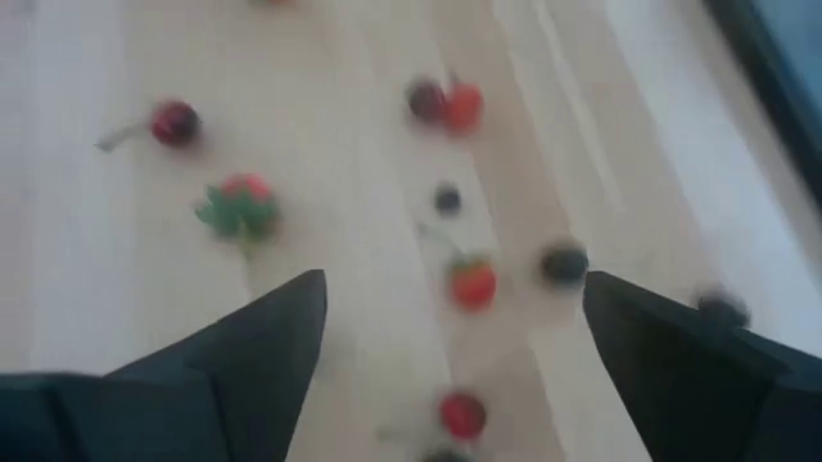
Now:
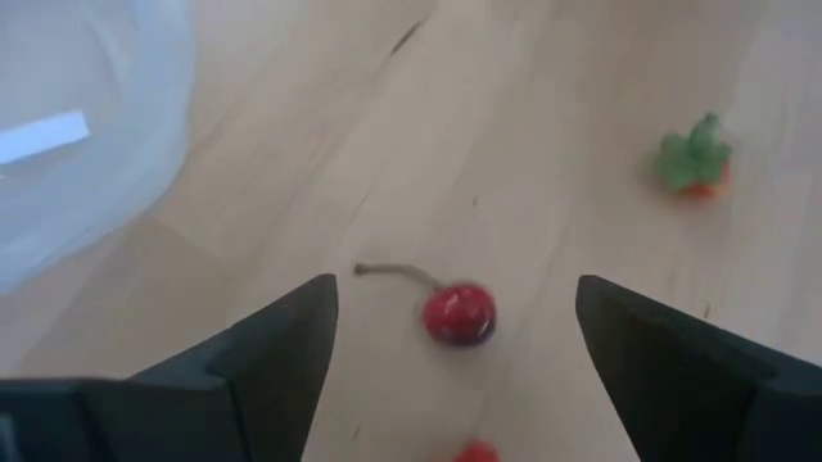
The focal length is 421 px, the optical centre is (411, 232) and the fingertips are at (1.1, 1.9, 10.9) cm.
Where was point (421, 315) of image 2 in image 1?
[147, 127]
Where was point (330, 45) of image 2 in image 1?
out of view
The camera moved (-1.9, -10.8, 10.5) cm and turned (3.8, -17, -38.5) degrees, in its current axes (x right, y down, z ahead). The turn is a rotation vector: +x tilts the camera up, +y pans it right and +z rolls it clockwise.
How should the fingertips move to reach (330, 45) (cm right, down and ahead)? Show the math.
In image 1: out of view, so can't triangulate
Depth by eye ≈ 18.0 cm
Right of the camera = (x - centre x) * depth / focal length = (330 - 411) * 18.0 / 421 = -3.5 cm
Down from the camera = (y - centre y) * depth / focal length = (45 - 232) * 18.0 / 421 = -8.0 cm
From the fingertips = (right, down, depth) - fingertips = (-3.5, -8.0, 18.0) - (1.1, 1.9, 10.9) = (-4.6, -9.9, 7.1) cm
Between the fingers? no
